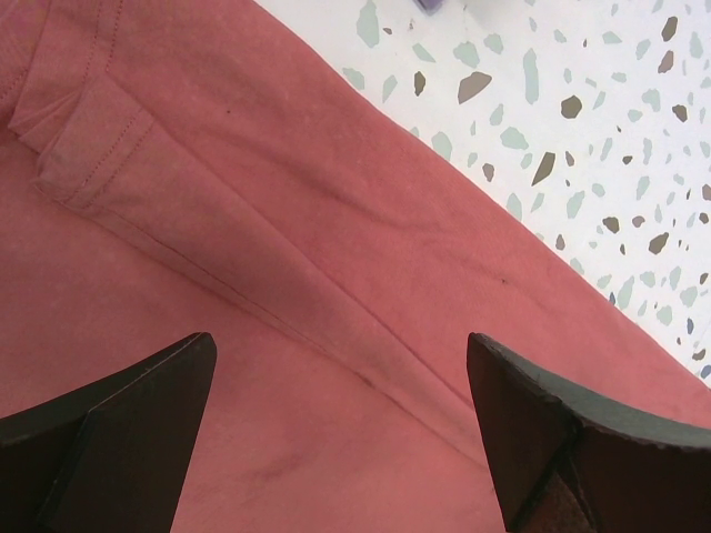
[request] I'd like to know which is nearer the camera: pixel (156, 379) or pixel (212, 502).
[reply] Pixel (156, 379)
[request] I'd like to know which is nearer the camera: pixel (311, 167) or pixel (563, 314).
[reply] Pixel (311, 167)
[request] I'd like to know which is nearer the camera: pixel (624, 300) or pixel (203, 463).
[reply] Pixel (203, 463)
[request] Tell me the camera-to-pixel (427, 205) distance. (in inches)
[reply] 9.6 inches
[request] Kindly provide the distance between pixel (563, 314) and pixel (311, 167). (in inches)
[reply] 8.1 inches
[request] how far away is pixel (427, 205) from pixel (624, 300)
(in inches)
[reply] 7.6 inches
